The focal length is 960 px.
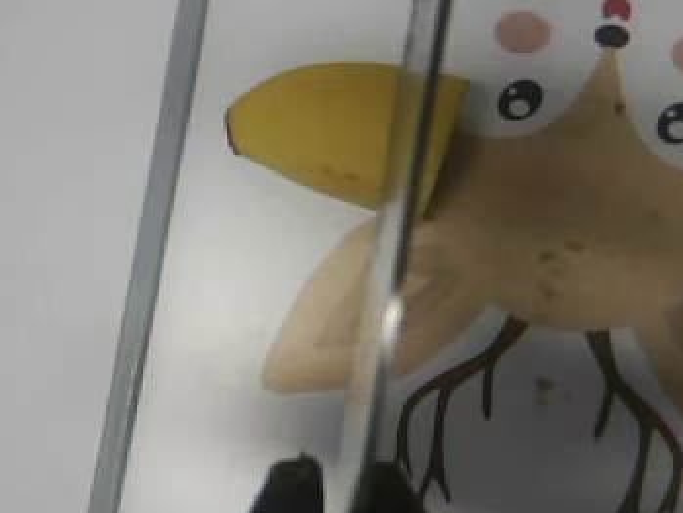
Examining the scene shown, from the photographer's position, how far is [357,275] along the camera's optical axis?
0.244 meters

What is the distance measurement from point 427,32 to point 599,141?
51mm

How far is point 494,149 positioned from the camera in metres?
0.244

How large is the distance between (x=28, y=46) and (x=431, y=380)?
0.139 metres

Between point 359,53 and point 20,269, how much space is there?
106 millimetres

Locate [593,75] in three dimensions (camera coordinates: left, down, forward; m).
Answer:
(-0.063, -0.045, 0.243)

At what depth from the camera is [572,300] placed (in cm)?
24.0

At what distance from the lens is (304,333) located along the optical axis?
0.803 ft

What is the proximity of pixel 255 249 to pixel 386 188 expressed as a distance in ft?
0.135

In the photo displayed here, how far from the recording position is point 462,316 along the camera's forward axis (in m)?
0.242

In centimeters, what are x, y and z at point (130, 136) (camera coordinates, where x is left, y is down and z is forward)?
(5.6, -3.2, 25.4)

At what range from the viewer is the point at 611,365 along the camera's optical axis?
0.239m

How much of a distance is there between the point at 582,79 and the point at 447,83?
43mm

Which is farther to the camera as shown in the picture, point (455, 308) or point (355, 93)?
point (455, 308)

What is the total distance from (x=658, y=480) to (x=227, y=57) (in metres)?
0.151

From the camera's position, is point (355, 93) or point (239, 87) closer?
point (355, 93)

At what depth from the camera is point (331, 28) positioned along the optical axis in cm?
24.9

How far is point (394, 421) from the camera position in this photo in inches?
9.52

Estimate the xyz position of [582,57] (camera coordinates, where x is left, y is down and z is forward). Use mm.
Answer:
(-60, -49, 243)

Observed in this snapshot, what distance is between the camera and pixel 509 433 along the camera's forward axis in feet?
0.786
